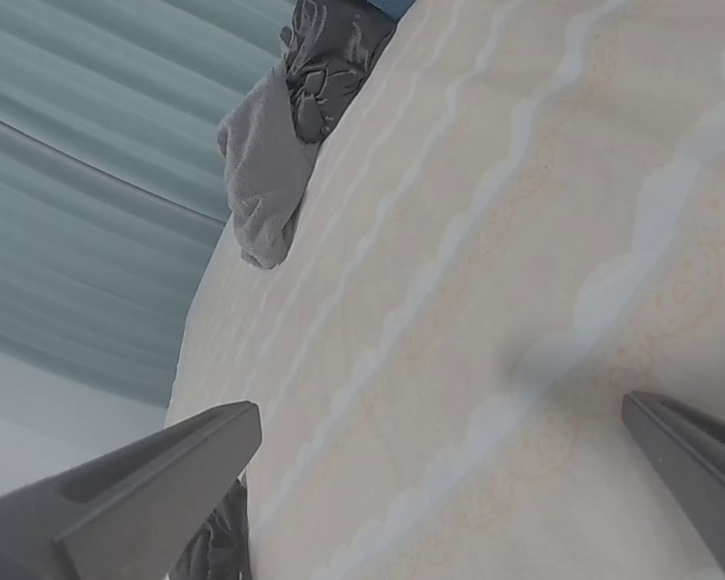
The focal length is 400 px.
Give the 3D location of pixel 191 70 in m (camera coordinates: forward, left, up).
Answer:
(1.369, 0.700, 0.814)

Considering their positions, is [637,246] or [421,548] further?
[421,548]

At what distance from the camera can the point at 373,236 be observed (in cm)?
25.0

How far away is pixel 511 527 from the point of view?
108mm

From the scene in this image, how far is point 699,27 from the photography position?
0.252 feet

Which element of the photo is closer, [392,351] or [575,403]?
[575,403]

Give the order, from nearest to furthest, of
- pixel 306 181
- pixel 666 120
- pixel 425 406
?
pixel 666 120, pixel 425 406, pixel 306 181

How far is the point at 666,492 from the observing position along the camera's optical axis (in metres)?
0.072

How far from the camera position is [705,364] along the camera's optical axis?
0.070 meters

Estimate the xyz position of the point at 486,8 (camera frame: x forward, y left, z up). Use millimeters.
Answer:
(201, -74, 174)

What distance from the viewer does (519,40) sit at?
6.39 inches

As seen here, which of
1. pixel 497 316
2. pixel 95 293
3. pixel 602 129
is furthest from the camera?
pixel 95 293

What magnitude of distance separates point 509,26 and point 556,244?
5.40 inches

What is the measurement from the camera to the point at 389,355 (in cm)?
19.6

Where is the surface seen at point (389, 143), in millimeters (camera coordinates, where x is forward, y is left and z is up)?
(276, -18, 105)

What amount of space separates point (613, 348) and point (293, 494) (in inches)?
8.85

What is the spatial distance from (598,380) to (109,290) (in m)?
2.374

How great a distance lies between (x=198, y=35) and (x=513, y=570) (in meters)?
1.700

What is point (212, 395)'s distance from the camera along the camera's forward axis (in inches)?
23.30

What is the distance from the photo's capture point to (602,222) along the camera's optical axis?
105mm

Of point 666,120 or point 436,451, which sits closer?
point 666,120

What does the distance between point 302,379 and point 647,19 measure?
285 millimetres

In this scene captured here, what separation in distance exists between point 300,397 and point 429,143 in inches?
7.50
